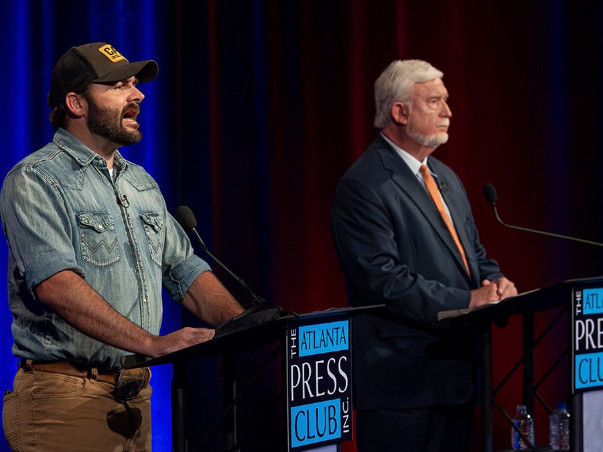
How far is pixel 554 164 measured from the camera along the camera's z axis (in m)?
9.25

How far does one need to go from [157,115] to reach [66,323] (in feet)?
11.4

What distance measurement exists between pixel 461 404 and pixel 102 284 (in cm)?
188

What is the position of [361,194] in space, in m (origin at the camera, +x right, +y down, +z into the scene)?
(0.19, -0.10, 6.11)

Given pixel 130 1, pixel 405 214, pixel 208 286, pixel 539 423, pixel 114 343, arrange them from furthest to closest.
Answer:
pixel 539 423 → pixel 130 1 → pixel 405 214 → pixel 208 286 → pixel 114 343

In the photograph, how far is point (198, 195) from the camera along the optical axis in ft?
26.0

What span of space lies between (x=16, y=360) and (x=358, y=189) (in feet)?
5.94

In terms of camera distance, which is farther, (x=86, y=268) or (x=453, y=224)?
(x=453, y=224)

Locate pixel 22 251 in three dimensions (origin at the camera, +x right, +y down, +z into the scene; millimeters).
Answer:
(-626, 57, 4370)

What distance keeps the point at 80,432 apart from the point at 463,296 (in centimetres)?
175

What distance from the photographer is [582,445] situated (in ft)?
17.7

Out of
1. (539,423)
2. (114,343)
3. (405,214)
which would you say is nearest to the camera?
(114,343)

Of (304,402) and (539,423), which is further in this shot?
(539,423)

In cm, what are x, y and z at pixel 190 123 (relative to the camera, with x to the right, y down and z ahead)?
(-45, -42, 799)

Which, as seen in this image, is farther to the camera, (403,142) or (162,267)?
(403,142)

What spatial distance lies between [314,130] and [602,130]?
1412 mm

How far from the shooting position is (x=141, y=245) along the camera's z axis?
480 cm

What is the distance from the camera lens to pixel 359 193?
20.1 ft

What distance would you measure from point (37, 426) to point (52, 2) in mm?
3376

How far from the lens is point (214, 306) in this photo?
4.92m

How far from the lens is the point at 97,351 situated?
178 inches

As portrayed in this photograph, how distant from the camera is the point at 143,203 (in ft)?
16.3

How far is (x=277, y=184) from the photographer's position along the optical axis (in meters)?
8.34
